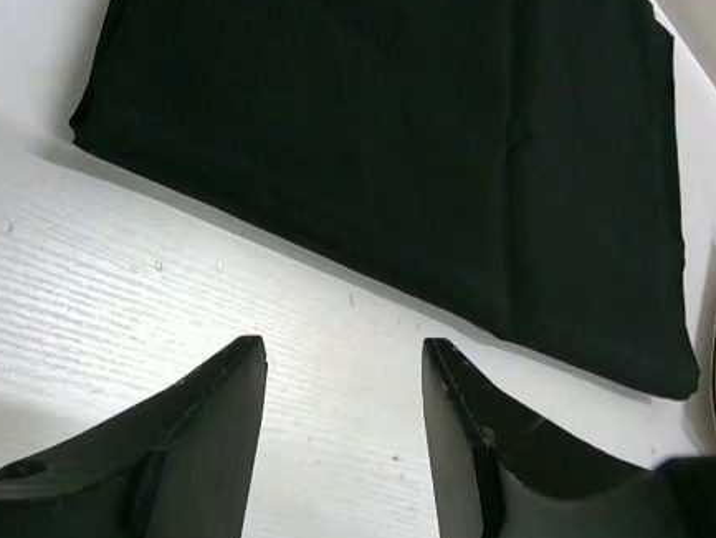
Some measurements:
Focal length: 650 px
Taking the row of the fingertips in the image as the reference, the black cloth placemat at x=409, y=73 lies above it.
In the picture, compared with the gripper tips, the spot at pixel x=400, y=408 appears lower.
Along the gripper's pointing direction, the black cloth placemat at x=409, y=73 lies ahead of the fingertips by 19.3 centimetres.
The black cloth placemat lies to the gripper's right.
